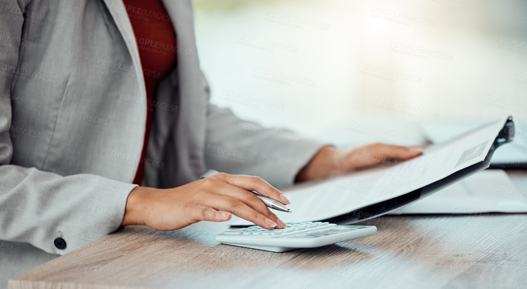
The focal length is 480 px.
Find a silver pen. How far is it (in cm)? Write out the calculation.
Position in the image: (263, 198)
Edges: (205, 172), (290, 211)
Apparent span = sqrt((290 - 205)^2 + (211 - 172)^2) = 94 px
True span: about 10.0 cm
Depth = focal length * true span / apparent span = 480 * 10.0 / 94 = 51.1 cm
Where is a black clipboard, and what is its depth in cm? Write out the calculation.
Position in the image: (426, 188)
Edges: (323, 220), (513, 136)
Apparent span = sqrt((513 - 323)^2 + (220 - 136)^2) = 208 px
True span: about 23.3 cm
Depth = focal length * true span / apparent span = 480 * 23.3 / 208 = 53.8 cm
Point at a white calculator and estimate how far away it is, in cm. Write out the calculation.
Position in the image: (293, 236)
Edges: (216, 239), (376, 231)
Apparent span = sqrt((376 - 216)^2 + (239 - 231)^2) = 160 px
True span: about 15.9 cm
Depth = focal length * true span / apparent span = 480 * 15.9 / 160 = 47.7 cm
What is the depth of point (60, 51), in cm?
66.6
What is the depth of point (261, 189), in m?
0.520
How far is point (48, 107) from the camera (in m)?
0.668
